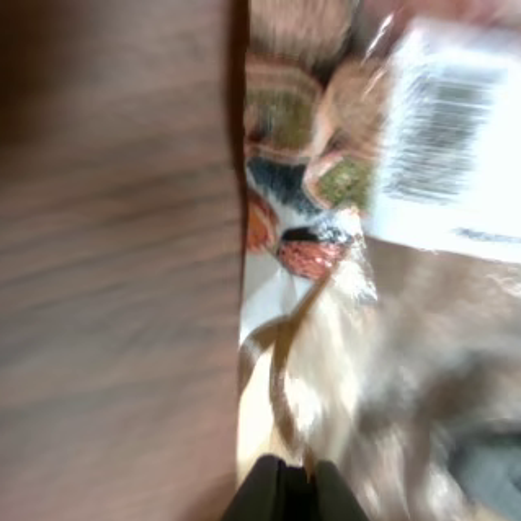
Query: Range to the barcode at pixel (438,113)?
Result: Estimated at 0.121 m.
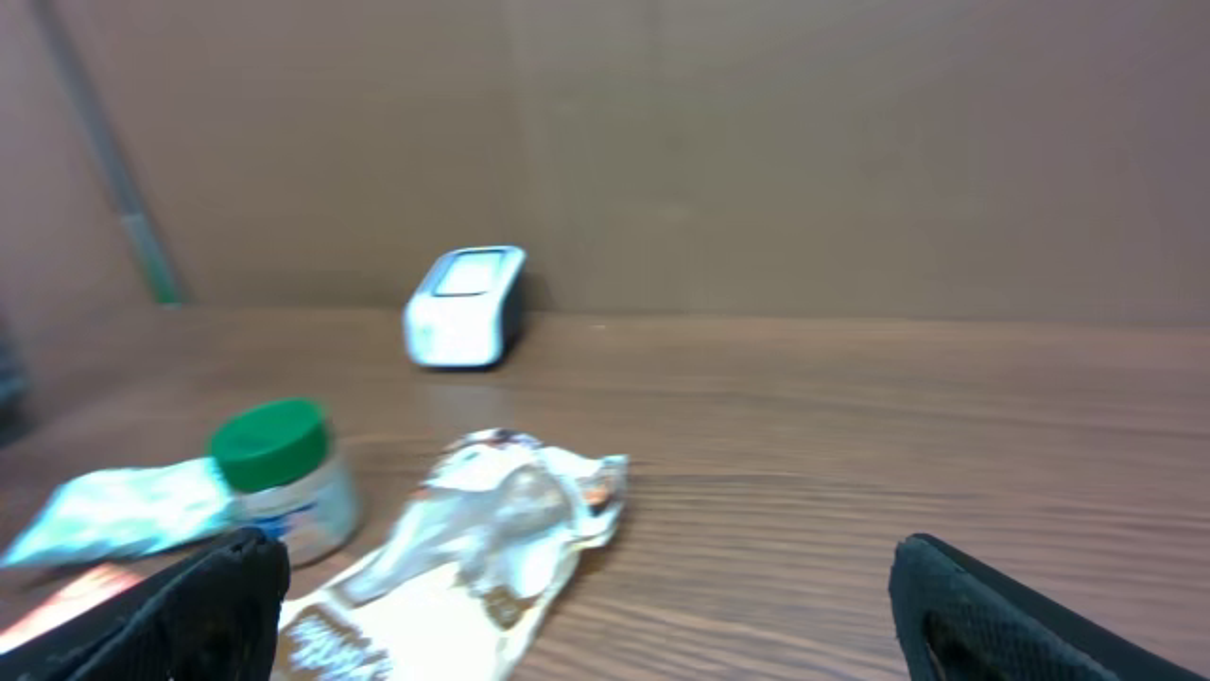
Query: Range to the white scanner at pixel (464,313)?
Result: Estimated at 0.564 m.
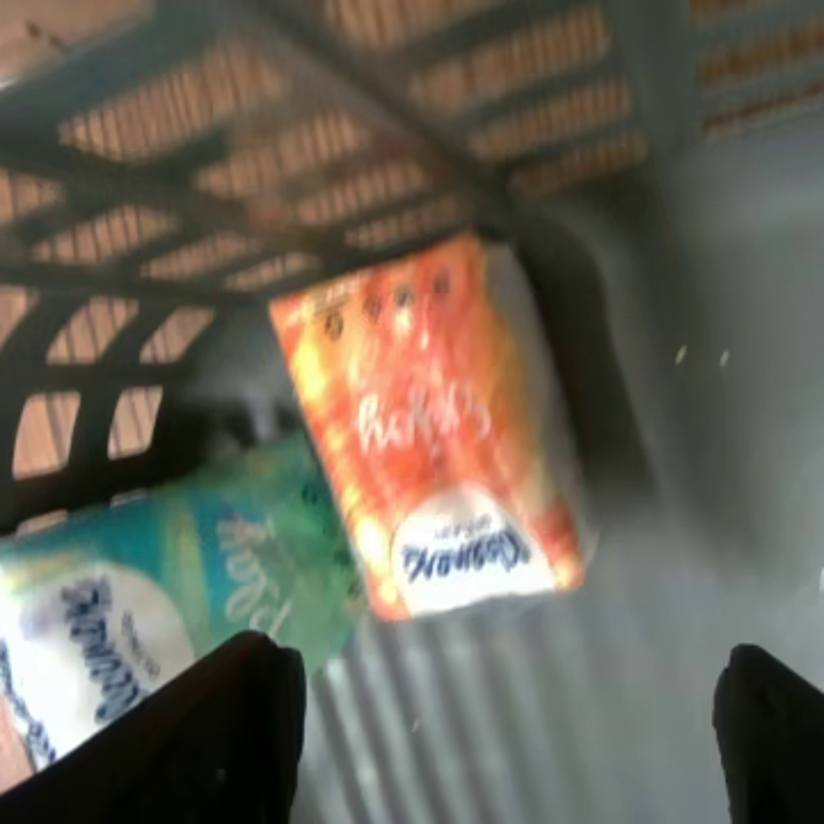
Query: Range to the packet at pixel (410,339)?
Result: Estimated at 0.150 m.
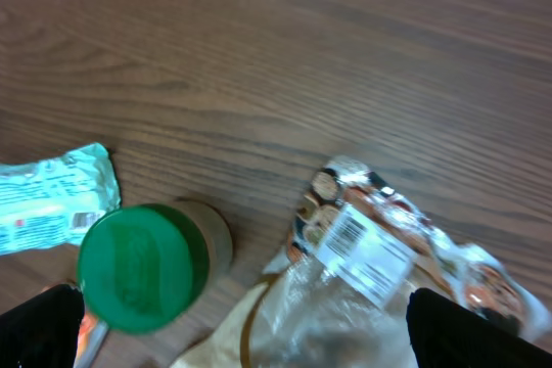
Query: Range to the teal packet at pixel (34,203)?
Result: Estimated at 0.247 m.
